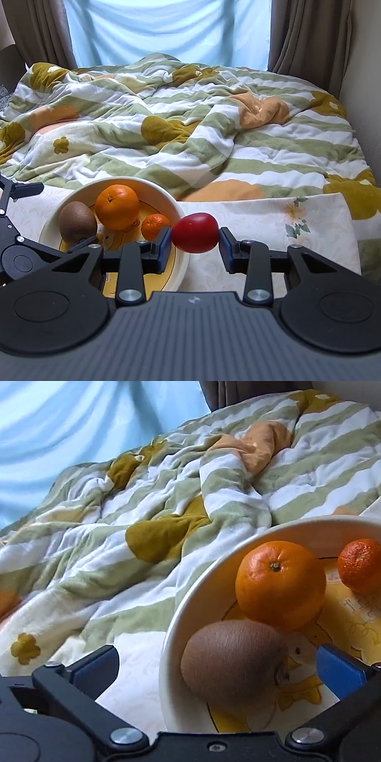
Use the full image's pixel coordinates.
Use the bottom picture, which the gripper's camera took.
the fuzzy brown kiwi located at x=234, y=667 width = 6.0 centimeters
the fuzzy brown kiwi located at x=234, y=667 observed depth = 15.1 centimeters
